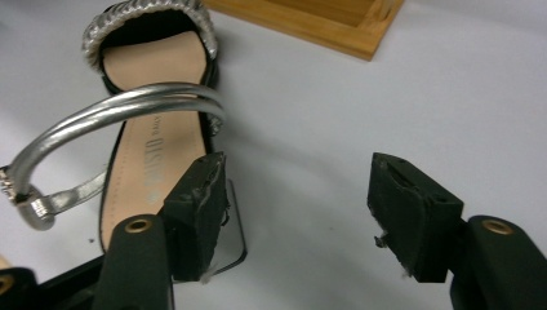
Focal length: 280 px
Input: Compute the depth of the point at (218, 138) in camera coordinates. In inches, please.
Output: It's about 7.6 inches away.
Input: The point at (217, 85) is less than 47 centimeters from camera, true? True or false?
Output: true
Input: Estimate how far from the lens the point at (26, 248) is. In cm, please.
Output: It's roughly 16.9 centimeters from the lens.
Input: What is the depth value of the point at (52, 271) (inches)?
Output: About 6.4 inches.
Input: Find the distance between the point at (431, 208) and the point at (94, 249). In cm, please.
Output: The distance is about 18.0 centimeters.
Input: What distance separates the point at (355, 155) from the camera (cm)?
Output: 17.9 centimeters or so.
